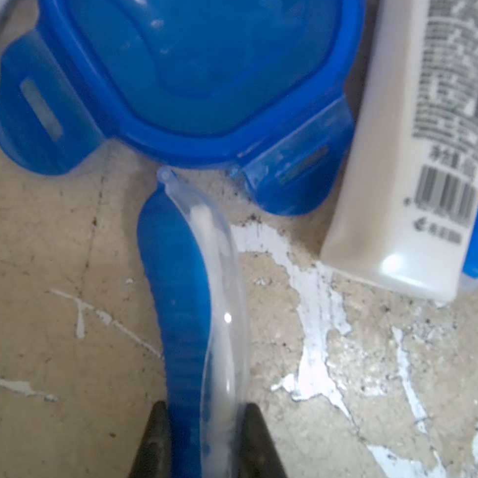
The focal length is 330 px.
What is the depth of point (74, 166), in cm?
8.7
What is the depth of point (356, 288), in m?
0.11
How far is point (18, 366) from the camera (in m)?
0.09
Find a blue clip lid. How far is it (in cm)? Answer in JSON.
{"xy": [188, 50], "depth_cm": 8.9}
